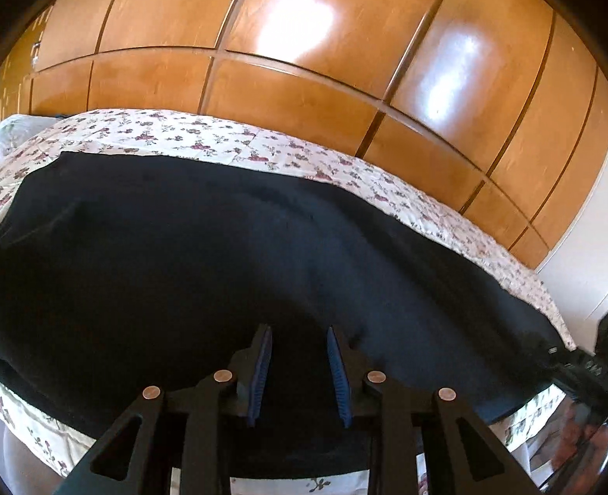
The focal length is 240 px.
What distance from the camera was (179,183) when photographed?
177mm

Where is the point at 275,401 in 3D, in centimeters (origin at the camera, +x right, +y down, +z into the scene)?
(-1.3, 7.1, 9.5)

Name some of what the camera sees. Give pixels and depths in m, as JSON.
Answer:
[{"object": "wooden wardrobe wall", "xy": [304, 84], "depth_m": 0.427}, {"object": "floral bedsheet", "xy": [180, 132], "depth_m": 0.313}]

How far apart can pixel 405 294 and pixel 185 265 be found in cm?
15.6

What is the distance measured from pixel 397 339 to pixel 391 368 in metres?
0.022

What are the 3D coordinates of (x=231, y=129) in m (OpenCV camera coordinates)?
(-0.129, -0.215, 0.385)

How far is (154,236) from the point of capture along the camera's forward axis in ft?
0.444

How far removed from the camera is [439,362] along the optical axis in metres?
0.137

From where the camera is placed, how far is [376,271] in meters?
0.177

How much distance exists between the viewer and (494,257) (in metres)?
0.456

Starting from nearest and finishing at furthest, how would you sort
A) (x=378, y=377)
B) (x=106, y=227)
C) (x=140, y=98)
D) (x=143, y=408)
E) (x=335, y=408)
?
(x=143, y=408) < (x=378, y=377) < (x=335, y=408) < (x=106, y=227) < (x=140, y=98)

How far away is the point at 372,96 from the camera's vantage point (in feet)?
1.448

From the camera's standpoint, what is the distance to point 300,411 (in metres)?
0.095

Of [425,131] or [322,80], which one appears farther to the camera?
[425,131]

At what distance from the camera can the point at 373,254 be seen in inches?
7.38

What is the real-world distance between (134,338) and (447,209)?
2.148 feet

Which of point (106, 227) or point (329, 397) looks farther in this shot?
point (106, 227)

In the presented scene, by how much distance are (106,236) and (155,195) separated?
2.12 inches
